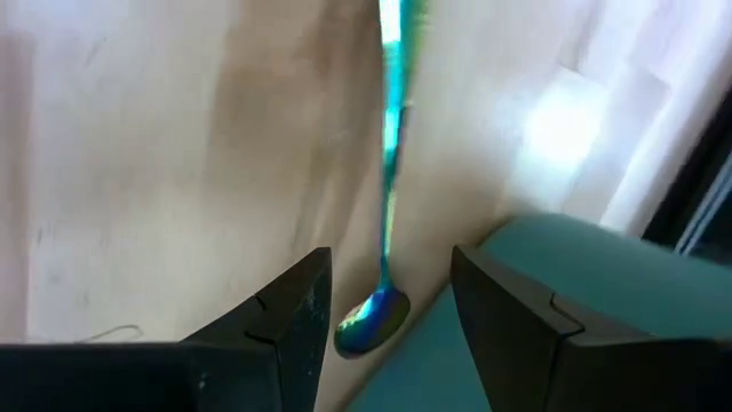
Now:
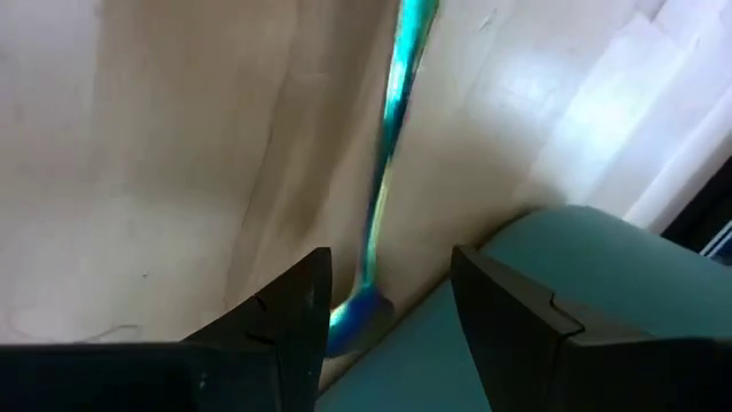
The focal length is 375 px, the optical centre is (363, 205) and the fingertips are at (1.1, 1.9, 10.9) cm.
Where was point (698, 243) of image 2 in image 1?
[673, 239]
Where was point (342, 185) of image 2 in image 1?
[362, 206]
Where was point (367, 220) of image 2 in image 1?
[381, 229]
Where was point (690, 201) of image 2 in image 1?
[659, 204]
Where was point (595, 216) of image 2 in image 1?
[571, 222]
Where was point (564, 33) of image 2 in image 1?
[508, 86]
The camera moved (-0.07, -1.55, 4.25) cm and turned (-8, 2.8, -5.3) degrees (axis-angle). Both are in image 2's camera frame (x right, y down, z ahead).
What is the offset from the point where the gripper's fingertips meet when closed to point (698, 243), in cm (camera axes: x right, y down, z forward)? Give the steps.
In image 1: (673, 239)
Lens distortion: small
Corrected for the turn = (673, 239) rotated by (8, -2.8, 5.3) degrees = (639, 213)
Shift in x = 639 − 698 = -59 px
Pixels from centre = 639 − 363 = 276 px
Depth = (focal length × move right − pixels from centre × move ahead) ÷ shift = (375 × (-0.07) − 276 × 4.25) ÷ (-59) = (-26.25 − 1173) ÷ (-59) = -1199.25 ÷ (-59) = 20.3 cm
Right of the camera ≈ 18.4 cm
Down from the camera ≈ 2.1 cm
From the fingertips = (right, down, depth) − fingertips = (18.4, 2.1, 20.3) − (1.1, 1.9, 10.9) = (17.3, 0.2, 9.4) cm
Between the fingers? no
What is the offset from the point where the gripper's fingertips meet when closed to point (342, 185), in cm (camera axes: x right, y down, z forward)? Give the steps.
In image 1: (362, 206)
Lens distortion: small
Corrected for the turn = (362, 206) rotated by (8, -2.8, 5.3) degrees = (346, 152)
Shift in y = 152 − 185 = -33 px
Pixels from centre = 152 − 205 = -53 px
Depth = (focal length × move down − pixels from centre × move ahead) ÷ shift = (375 × (-1.55) − (-53) × 4.25) ÷ (-33) = (-581.25 − (-225.25)) ÷ (-33) = -356 ÷ (-33) = 10.8 cm
Right of the camera = (x − centre x) × depth ÷ focal length = (342 − 363) × 10.8 ÷ 375 = -0.6 cm
Down from the camera = (y − centre y) × depth ÷ focal length = (185 − 205) × 10.8 ÷ 375 = -0.6 cm
From the fingertips = (right, down, depth) − fingertips = (-0.6, -0.6, 10.8) − (1.1, 1.9, 10.9) = (-1.7, -2.5, -0.1) cm
Between the fingers? no
